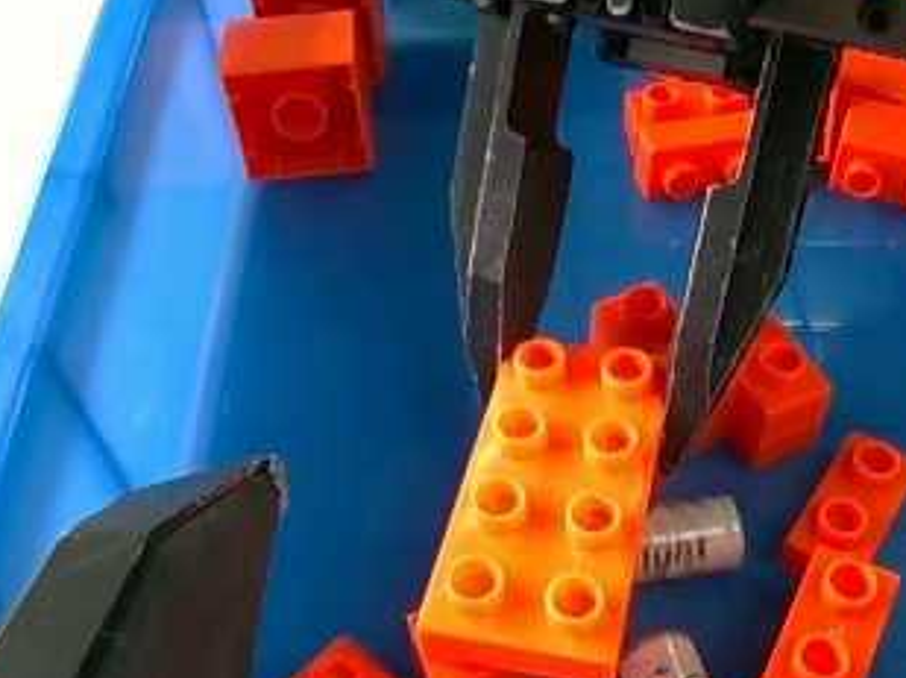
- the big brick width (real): 2.9 cm
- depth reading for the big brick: 18.3 cm
